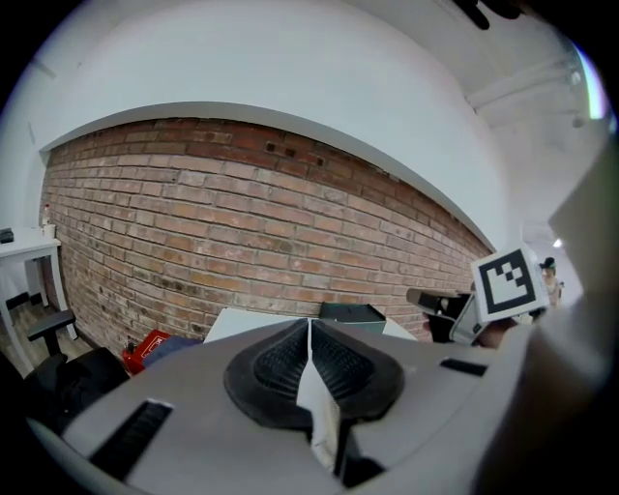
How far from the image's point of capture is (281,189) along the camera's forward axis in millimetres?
508

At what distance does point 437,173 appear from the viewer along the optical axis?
502 mm

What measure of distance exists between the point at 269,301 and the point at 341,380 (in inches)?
20.69

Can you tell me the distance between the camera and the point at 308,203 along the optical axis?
537 millimetres

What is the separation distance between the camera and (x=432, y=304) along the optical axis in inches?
5.76

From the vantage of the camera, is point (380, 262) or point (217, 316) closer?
point (217, 316)

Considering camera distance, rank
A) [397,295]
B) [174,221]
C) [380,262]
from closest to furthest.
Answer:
1. [174,221]
2. [380,262]
3. [397,295]

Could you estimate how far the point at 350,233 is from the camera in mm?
592

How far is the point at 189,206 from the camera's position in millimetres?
436

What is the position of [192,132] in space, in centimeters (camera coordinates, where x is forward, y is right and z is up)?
(39.4, -46.3, 45.5)

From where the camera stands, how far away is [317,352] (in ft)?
0.317

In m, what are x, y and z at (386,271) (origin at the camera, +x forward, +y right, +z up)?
(0.664, 0.375, -0.117)

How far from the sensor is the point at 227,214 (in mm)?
475

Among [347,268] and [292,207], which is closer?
[292,207]

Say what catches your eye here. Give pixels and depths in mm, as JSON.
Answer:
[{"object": "box", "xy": [353, 312], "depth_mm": 556}]

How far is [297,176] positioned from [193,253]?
0.485 meters

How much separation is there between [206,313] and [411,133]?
3.694 ft

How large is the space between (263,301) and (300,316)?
0.170 m
